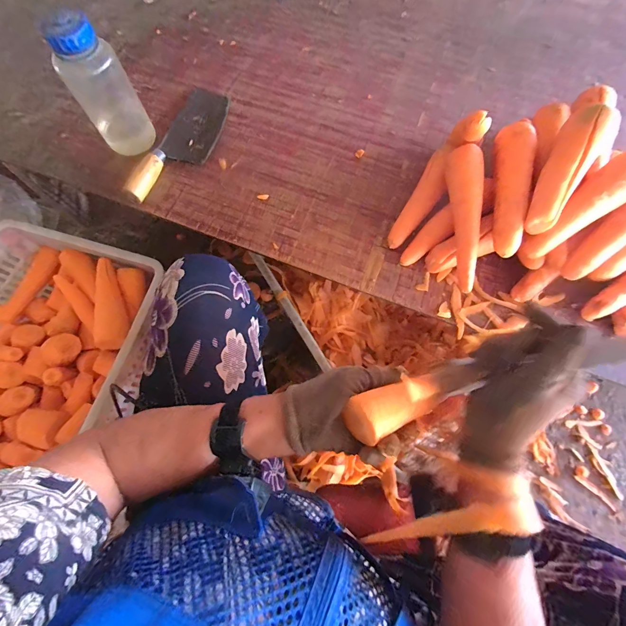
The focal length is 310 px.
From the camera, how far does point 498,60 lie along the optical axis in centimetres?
61.2

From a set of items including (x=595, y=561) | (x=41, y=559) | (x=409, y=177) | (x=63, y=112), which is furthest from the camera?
(x=63, y=112)

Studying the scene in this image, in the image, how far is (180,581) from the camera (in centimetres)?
22.2

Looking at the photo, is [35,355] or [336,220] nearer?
[336,220]

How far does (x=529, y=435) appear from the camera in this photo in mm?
267

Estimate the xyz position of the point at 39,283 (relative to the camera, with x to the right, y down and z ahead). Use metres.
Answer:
(-0.565, -0.061, 0.644)

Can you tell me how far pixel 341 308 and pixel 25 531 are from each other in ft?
1.766

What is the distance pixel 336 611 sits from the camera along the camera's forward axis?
0.238 m

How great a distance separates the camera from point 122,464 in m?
0.294

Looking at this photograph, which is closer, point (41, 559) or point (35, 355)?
point (41, 559)

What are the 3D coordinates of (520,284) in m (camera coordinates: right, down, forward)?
(0.294, -0.040, 0.443)

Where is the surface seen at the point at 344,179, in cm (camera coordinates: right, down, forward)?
(5.3, -22.4, 52.4)

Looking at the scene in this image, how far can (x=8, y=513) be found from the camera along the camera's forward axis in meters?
0.205

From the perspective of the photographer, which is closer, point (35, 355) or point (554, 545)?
point (554, 545)

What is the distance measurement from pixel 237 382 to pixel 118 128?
1.509ft

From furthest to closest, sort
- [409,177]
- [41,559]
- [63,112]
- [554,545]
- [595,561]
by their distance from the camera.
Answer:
[63,112] > [409,177] > [554,545] > [595,561] > [41,559]

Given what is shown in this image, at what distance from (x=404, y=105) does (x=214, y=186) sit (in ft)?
1.241

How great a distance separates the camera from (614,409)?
741 mm

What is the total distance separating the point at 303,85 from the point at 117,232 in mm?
660

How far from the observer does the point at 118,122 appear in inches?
19.72

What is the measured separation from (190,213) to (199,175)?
0.073 metres

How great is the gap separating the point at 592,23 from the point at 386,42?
44.2 centimetres

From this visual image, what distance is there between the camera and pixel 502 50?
24.32 inches
